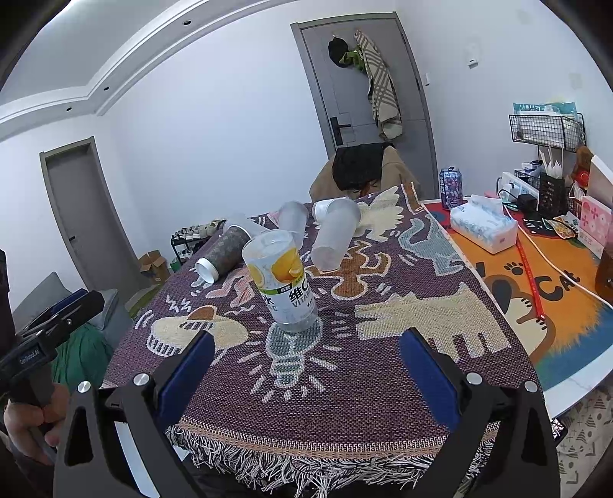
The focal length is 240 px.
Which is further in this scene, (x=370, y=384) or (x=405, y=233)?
(x=405, y=233)

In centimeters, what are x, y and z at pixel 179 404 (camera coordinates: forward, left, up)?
(7.0, 5.0, -5.6)

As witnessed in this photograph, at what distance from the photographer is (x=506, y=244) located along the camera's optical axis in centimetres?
33.7

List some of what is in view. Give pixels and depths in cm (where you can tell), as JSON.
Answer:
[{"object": "purple can", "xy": [451, 188], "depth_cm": 51.4}, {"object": "wire rack", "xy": [546, 130]}, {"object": "tissue box", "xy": [485, 228], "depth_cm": 34.5}]

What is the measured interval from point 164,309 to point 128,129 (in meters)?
2.55

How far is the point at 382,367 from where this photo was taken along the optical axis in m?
0.23

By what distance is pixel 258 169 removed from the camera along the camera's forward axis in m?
1.88

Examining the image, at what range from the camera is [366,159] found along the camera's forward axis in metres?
1.04

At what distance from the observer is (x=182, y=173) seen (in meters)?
1.93

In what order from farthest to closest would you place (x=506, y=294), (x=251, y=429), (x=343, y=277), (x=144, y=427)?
(x=343, y=277)
(x=506, y=294)
(x=251, y=429)
(x=144, y=427)

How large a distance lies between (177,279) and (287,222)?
1.041 feet

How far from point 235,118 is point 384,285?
194.5 centimetres

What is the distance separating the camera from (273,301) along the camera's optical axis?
11.06 inches

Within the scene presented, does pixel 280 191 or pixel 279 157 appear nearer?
pixel 279 157

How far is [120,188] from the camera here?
2028 mm

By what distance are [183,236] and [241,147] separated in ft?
3.33

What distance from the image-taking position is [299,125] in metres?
1.66

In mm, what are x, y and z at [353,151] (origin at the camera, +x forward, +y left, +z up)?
(1095, -243, 568)
